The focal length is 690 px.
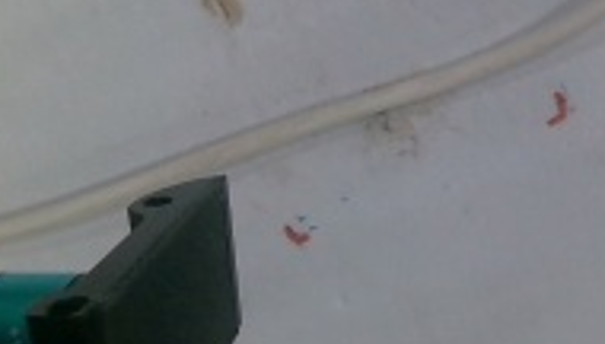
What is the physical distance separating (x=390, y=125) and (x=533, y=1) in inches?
2.37

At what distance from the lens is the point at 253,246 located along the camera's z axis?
24.3cm

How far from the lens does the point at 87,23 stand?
24.2 centimetres

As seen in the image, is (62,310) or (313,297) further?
(313,297)

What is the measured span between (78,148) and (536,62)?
155 millimetres

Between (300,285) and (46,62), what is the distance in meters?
0.11

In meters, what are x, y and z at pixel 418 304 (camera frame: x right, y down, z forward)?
(0.040, 0.046, 0.234)

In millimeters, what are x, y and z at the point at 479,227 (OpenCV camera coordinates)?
(59, 19, 226)

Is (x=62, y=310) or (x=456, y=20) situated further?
(x=456, y=20)

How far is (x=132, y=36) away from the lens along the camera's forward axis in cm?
24.0

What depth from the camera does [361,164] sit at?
9.09 inches

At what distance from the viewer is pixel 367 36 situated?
0.22 meters

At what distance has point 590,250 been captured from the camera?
21.9cm

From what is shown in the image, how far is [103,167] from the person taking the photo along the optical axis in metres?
0.25

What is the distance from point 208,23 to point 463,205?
0.10m

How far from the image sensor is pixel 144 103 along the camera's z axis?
243mm

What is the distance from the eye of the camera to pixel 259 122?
0.24m

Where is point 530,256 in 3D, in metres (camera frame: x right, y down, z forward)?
(0.077, 0.028, 0.224)

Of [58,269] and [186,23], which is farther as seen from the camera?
[58,269]

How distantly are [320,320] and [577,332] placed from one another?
9.0 centimetres

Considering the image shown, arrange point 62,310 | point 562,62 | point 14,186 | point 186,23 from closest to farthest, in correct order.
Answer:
point 62,310, point 562,62, point 186,23, point 14,186

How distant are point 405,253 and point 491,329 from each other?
4.0cm

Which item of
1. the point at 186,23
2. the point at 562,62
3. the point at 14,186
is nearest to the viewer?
the point at 562,62
